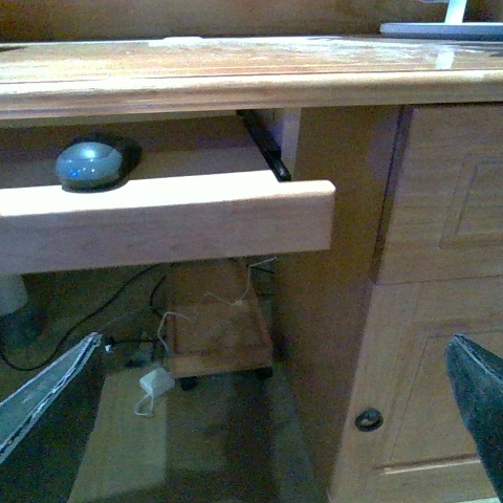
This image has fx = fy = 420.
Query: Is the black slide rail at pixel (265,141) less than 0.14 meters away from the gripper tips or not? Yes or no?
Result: no
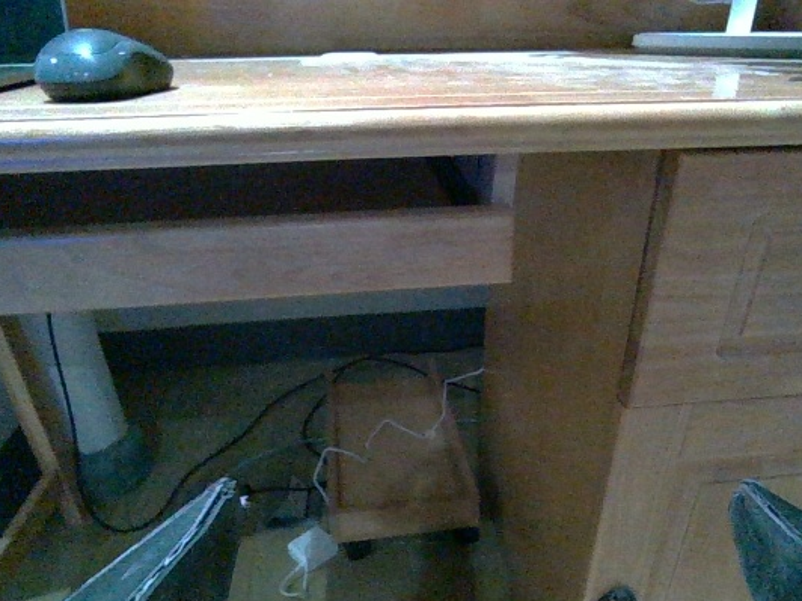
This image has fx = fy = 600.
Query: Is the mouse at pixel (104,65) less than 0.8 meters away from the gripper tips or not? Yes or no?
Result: yes
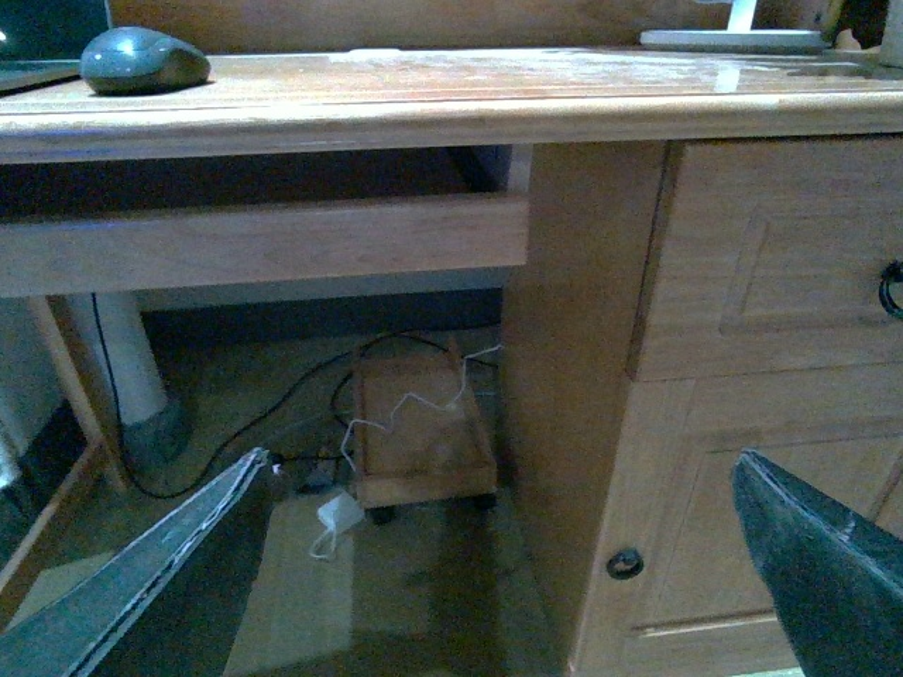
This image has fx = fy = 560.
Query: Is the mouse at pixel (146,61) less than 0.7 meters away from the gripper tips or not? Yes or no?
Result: yes
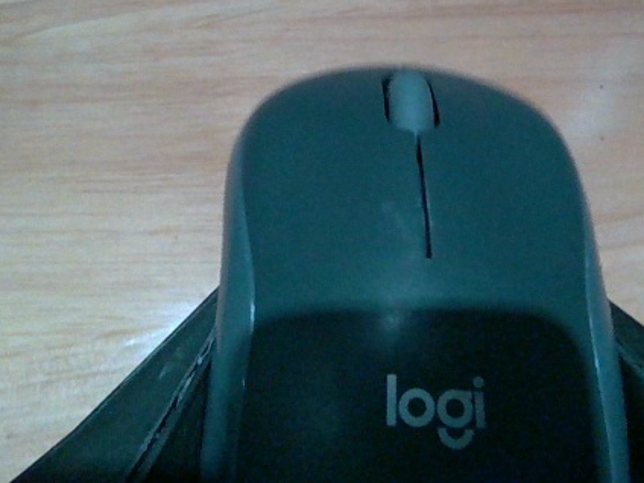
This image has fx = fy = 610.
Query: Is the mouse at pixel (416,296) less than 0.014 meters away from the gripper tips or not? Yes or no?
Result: no
